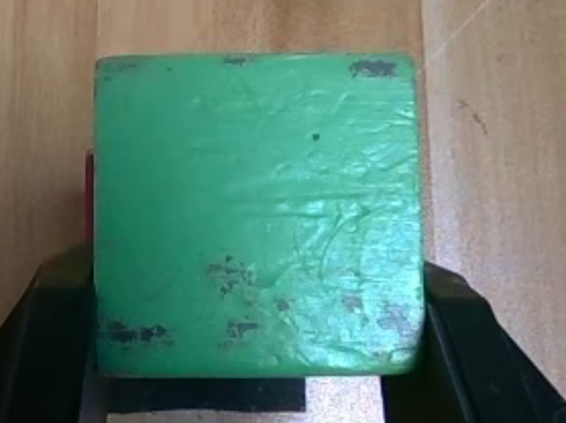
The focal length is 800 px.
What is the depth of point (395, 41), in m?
0.198
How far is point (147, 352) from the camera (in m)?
0.091
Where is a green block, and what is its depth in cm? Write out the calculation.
Position in the image: (261, 186)
Opposite edges: (95, 217), (419, 214)
Size in the image = sqrt((419 - 95)^2 + (217 - 214)^2) = 324 px
Real size ≈ 3.7 cm
Distance from the camera = focal length * real size / size in the image = 800 * 3.7 / 324 = 9.1 cm
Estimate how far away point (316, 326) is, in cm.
9.1
